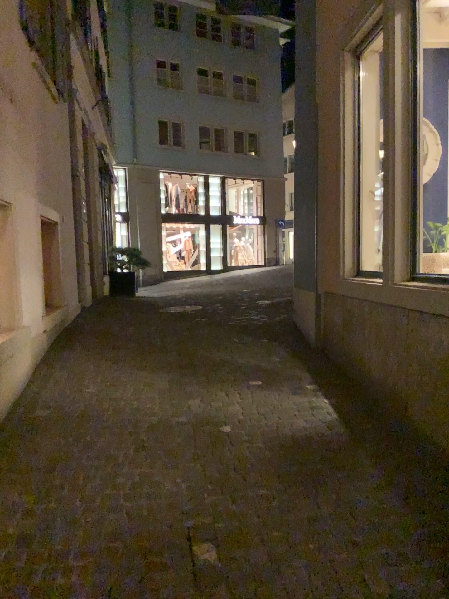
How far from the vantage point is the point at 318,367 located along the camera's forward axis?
459 cm

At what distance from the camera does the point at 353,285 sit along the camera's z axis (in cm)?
407

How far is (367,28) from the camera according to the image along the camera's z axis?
375 cm

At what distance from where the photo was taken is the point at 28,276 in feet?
14.4

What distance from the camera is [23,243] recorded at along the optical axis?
13.9 feet

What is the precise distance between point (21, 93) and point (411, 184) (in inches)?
128

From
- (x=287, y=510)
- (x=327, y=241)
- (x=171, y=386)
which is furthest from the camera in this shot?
(x=327, y=241)

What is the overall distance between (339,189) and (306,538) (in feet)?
10.6

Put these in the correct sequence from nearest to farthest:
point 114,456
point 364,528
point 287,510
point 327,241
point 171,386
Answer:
point 364,528
point 287,510
point 114,456
point 171,386
point 327,241

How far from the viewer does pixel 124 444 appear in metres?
3.07

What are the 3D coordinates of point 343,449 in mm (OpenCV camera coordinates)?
(724, 940, 2986)

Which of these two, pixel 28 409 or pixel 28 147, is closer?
pixel 28 409

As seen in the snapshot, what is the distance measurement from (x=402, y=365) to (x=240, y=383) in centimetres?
145

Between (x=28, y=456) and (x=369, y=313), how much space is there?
2.55m

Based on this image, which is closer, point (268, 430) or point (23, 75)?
point (268, 430)

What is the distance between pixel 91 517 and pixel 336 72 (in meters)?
4.07

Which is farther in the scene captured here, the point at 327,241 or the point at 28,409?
the point at 327,241

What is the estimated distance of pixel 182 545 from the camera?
2.17 meters

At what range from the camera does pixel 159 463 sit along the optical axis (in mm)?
2857

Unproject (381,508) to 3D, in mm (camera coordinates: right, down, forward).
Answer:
(753, 1026, 2371)

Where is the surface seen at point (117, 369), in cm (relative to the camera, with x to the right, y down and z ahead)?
(-99, 71, 461)

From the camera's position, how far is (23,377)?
13.1 feet

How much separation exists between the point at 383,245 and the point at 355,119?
57.9 inches
